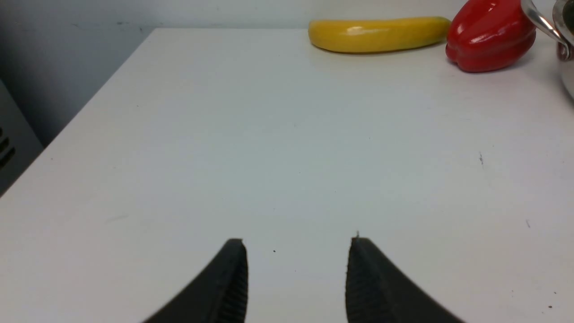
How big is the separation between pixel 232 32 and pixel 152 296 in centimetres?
39.8

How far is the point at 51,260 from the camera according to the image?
28.1cm

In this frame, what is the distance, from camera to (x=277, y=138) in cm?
37.2

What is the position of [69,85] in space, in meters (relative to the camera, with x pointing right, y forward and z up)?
(-0.362, 0.671, 0.133)

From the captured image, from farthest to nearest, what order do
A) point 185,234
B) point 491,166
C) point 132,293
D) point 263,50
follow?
point 263,50 → point 491,166 → point 185,234 → point 132,293

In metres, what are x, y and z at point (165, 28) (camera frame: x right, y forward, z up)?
(-0.174, 0.574, 0.195)

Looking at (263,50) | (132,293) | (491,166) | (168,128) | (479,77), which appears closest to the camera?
(132,293)

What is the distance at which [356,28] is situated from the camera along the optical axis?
470 millimetres

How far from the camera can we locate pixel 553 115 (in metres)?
0.379

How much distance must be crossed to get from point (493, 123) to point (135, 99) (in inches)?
14.12

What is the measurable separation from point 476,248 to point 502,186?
2.74 inches

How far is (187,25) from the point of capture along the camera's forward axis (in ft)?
1.906

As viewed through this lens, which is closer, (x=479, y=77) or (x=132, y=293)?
(x=132, y=293)

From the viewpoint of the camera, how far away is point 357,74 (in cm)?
45.3

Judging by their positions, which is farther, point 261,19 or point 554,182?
point 261,19

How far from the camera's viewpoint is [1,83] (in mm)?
532

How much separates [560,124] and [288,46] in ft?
1.013

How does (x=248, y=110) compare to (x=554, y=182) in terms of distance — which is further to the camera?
(x=248, y=110)

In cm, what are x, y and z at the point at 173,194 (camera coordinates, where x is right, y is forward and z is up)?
(-9.2, 32.3, -2.3)

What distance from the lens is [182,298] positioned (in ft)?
0.272

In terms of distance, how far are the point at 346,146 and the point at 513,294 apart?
0.170 m

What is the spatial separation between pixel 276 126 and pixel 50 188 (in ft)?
0.655

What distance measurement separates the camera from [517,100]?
0.399 metres
